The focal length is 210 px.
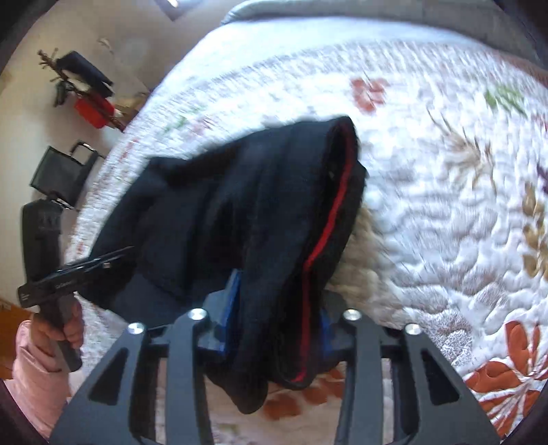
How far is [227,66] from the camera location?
0.479m

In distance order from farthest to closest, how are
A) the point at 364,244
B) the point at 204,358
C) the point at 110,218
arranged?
the point at 110,218 > the point at 364,244 > the point at 204,358

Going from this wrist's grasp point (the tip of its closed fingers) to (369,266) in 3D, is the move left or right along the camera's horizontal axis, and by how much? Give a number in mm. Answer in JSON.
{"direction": "right", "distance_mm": 64}

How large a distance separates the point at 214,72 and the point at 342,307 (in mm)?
688

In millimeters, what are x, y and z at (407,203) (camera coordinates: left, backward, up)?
(-100, -137, 17)

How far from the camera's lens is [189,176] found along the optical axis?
0.588ft

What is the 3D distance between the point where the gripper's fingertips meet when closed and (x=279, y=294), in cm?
4.2

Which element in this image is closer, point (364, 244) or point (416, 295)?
point (416, 295)

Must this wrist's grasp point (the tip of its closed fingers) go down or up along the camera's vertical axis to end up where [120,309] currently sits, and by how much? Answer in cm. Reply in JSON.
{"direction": "down", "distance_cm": 5.1}

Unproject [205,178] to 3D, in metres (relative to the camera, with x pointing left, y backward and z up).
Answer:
(0.060, -0.170, 0.040)

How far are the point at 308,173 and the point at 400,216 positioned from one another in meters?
0.086

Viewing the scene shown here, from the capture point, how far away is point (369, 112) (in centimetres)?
19.2

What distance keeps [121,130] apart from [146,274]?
2302 millimetres

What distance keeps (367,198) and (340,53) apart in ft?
1.103

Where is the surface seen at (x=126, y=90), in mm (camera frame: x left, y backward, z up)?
(1743, -1614, 1577)

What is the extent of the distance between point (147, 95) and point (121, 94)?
0.334 m

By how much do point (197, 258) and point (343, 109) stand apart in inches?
8.68

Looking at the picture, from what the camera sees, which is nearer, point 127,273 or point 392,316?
point 392,316

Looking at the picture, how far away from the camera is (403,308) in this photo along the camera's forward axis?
11.2 cm

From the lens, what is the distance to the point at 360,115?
0.640ft

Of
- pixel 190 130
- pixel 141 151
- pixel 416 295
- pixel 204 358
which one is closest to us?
pixel 204 358

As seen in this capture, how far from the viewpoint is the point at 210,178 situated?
0.544ft

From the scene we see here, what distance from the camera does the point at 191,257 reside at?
0.500 feet

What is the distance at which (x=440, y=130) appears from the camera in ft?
0.480

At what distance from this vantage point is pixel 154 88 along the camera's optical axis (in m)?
1.845

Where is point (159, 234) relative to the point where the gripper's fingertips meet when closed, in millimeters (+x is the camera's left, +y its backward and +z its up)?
(107, -42, 28)
